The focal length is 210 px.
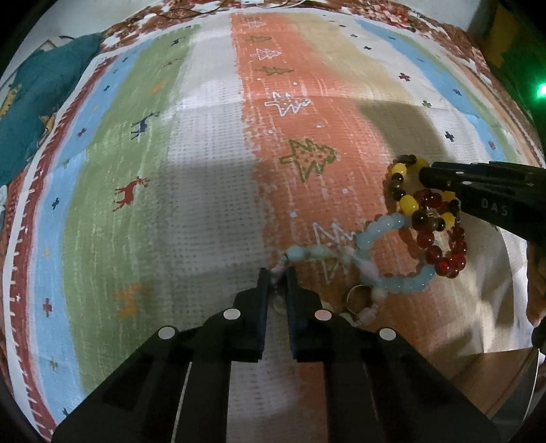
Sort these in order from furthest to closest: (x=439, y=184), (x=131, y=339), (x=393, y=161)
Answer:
(x=393, y=161), (x=439, y=184), (x=131, y=339)

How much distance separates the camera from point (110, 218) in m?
0.127

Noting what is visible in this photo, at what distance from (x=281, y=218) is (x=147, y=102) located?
21.0 centimetres

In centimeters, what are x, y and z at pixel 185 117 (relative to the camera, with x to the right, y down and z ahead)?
(-8.4, -10.0, 16.3)

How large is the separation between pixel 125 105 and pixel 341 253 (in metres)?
0.287

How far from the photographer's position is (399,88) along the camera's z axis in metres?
0.196

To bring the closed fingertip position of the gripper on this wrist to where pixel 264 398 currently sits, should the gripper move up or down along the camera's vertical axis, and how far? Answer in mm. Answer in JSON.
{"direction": "down", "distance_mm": 66}

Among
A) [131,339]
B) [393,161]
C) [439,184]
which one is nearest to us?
[131,339]

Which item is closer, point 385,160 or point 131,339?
point 131,339

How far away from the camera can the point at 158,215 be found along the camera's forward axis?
0.424 feet

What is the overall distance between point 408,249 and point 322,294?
7.0 cm

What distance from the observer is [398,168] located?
0.467ft

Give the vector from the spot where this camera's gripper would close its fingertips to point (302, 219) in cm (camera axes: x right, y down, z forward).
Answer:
(1.6, -3.8, 0.0)

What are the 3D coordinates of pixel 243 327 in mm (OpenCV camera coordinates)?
(-13, 39, 73)

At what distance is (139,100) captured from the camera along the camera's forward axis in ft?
0.591

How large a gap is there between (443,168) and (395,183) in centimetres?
5.0

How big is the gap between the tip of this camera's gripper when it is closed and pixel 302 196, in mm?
57

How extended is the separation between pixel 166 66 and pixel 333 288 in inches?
13.55

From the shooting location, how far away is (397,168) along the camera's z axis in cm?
14.3

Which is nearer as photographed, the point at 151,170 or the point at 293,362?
the point at 293,362

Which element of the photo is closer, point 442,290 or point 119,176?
point 442,290

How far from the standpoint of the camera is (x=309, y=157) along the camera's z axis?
0.148 m

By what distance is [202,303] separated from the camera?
0.111 metres

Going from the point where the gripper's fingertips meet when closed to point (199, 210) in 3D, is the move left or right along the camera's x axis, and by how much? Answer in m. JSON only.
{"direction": "left", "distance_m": 0.051}

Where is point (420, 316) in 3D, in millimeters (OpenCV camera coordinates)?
(98, 62, 108)

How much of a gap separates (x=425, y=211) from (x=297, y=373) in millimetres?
137

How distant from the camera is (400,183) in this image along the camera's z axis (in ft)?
0.445
